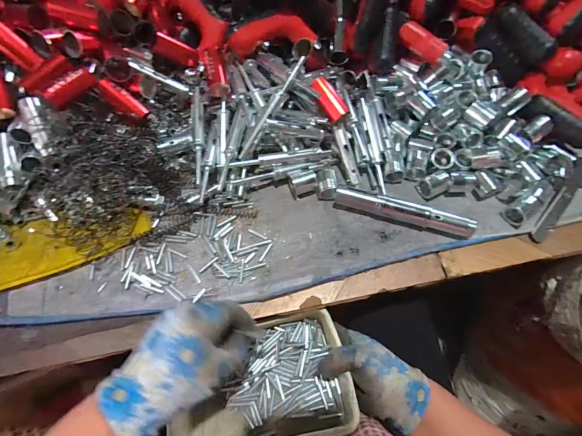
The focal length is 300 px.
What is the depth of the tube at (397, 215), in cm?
39.9
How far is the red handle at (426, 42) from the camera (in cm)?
44.8
